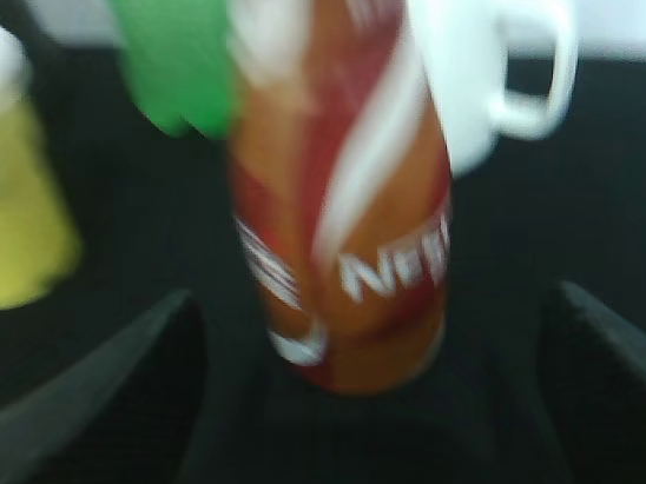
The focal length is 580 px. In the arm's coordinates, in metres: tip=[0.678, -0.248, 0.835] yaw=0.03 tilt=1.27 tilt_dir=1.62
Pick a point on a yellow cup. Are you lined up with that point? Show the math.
Yellow cup: at (40, 249)
Spot straight below the gripper: (382, 438)
Error right in the picture ~ -0.109 m
Error up in the picture ~ 0.062 m
Picture right, in the arm's axes = (cos(yaw), sin(yaw)) = (cos(0.03), sin(0.03)) = (1.000, 0.030)
Picture up, in the arm's axes = (-sin(yaw), cos(yaw)) = (-0.030, 1.000)
Move = error right * picture right + error up * picture up = -0.109 * (1.000, 0.030) + 0.062 * (-0.030, 1.000) = (-0.111, 0.059) m
Goal = tip + move = (0.678, -0.248) + (-0.111, 0.059) = (0.567, -0.189) m
Length of the move = sqrt((-0.111)**2 + 0.059**2) = 0.126 m
Lined up (within 0.02 m)? 0.126 >= 0.02, so no
